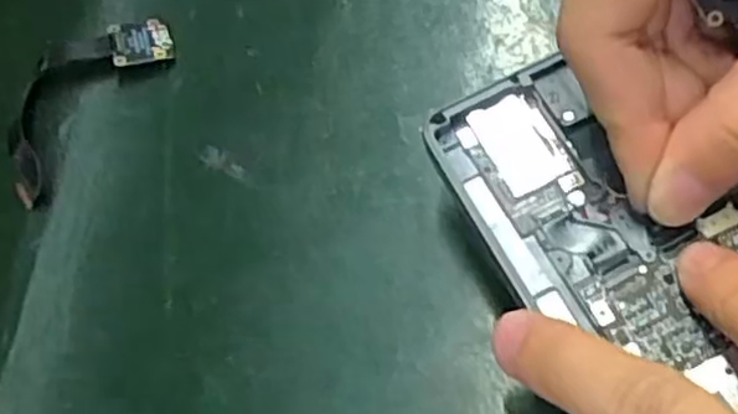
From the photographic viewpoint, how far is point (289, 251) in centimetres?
24.4

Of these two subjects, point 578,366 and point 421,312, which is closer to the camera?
point 578,366

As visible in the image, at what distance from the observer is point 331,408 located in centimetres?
22.0

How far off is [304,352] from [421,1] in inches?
4.90

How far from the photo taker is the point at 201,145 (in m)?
0.267

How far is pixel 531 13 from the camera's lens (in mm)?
266

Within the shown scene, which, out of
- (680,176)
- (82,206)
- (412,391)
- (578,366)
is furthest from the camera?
(82,206)

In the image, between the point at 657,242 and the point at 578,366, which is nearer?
the point at 578,366

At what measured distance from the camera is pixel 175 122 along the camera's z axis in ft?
0.893

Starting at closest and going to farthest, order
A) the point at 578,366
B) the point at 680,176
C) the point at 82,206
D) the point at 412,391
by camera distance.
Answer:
the point at 578,366 → the point at 680,176 → the point at 412,391 → the point at 82,206

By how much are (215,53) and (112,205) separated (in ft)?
0.203

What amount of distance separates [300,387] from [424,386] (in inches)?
1.30

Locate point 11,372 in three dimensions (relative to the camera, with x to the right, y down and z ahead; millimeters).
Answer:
(-96, 45, 239)

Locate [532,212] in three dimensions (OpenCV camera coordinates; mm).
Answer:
(42, 1, 206)

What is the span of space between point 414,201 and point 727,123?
0.317 feet

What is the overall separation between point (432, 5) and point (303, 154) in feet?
0.225

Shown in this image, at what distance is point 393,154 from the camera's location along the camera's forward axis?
0.821 feet

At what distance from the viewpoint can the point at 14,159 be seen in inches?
10.70

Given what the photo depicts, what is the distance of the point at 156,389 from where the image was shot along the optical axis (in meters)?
0.231

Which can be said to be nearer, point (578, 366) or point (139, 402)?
point (578, 366)

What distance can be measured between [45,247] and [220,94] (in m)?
0.070

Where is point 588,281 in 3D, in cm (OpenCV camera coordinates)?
(5.3, 1.8, 19.5)

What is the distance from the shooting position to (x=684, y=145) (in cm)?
17.8
